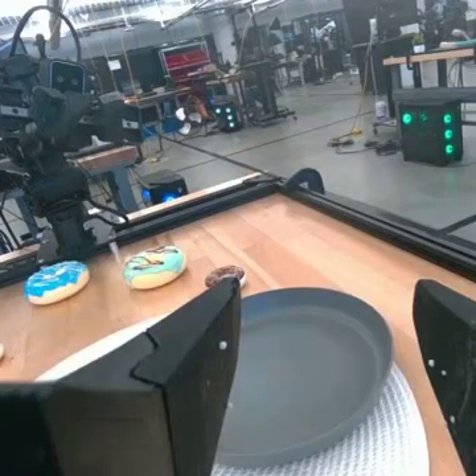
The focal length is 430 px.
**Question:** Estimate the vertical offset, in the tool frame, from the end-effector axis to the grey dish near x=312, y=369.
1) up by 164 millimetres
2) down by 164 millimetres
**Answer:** 2) down by 164 millimetres

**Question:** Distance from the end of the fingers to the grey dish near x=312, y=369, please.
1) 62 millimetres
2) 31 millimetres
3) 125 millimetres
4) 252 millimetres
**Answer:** 4) 252 millimetres

